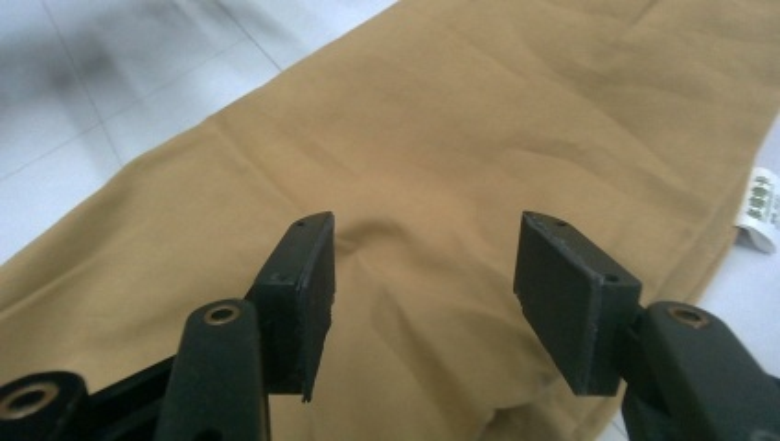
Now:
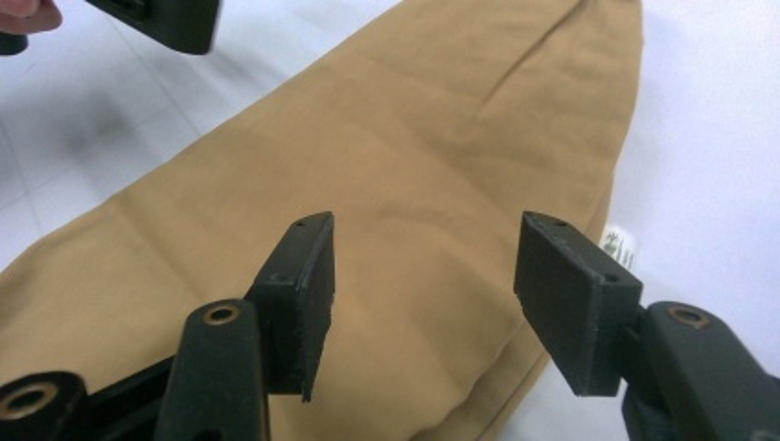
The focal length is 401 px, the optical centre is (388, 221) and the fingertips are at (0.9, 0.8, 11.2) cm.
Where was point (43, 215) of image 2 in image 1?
[119, 144]
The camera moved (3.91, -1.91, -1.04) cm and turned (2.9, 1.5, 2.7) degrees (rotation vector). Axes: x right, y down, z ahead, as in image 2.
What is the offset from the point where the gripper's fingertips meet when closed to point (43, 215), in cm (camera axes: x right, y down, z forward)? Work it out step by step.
Same point in image 1: (119, 144)
Lens distortion: small
Without the rotation = (119, 144) rotated by (-2.9, -1.5, -2.7) degrees = (103, 177)
Disparity in x = 103 − 43 = 60 px
Pixels from centre = 103 − 388 = -285 px
Depth = (focal length × move right − pixels from centre × move ahead) / disparity = (401 × 3.91 − (-285) × (-1.04)) / 60 = (1567.91 − 296.4) / 60 = 1271.51 / 60 = 21.2 cm
Right of the camera ≈ -18.5 cm
Down from the camera ≈ -0.3 cm
From the fingertips = (right, down, depth) − fingertips = (-18.5, -0.3, 21.2) − (0.9, 0.8, 11.2) = (-19.4, -1.1, 10.0) cm
Would closing now pinch that exact spot? no
